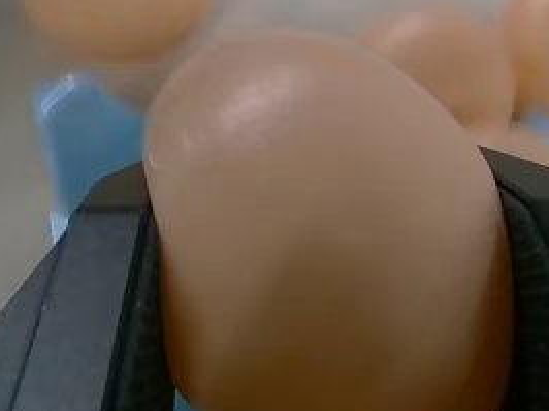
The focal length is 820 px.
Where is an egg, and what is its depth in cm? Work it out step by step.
Location: (337, 296)
Endpoints: (164, 275), (504, 235)
Size in the image = sqrt((504 - 164)**2 + (275 - 235)**2) = 342 px
Real size ~ 3.2 cm
Distance = focal length * real size / size in the image = 820 * 3.2 / 342 = 7.7 cm
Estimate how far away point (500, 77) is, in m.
0.174
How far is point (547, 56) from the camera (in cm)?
18.0
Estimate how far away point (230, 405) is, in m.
0.073
